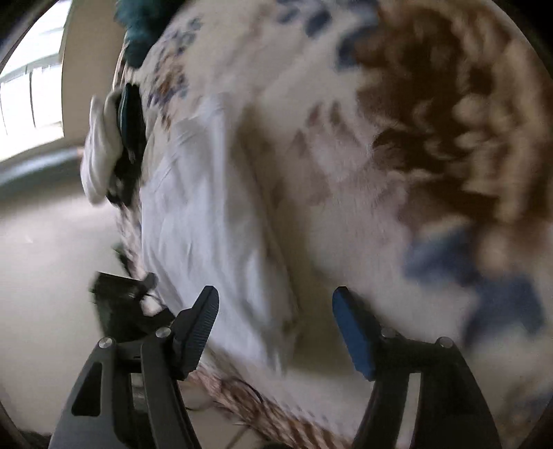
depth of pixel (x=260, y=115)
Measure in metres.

~0.144 m

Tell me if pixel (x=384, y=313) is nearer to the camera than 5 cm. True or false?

False

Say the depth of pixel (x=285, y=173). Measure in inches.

~5.6 in

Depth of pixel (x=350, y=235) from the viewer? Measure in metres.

~0.119 m

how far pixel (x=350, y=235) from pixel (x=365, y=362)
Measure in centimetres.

~7.2 cm

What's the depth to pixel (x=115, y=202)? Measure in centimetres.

~53.8 cm

